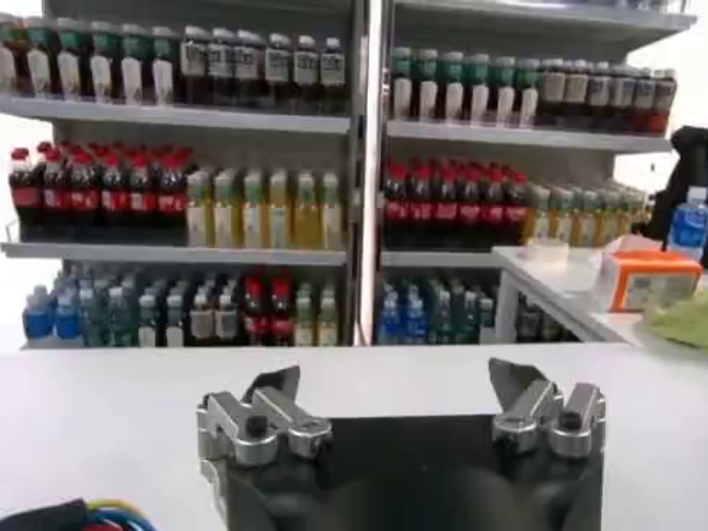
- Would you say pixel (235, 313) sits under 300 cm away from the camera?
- Yes
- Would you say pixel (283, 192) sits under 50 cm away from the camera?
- No
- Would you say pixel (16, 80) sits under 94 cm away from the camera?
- No
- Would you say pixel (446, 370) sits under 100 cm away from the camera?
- Yes
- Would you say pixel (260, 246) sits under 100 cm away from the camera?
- No
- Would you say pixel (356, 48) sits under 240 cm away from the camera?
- Yes
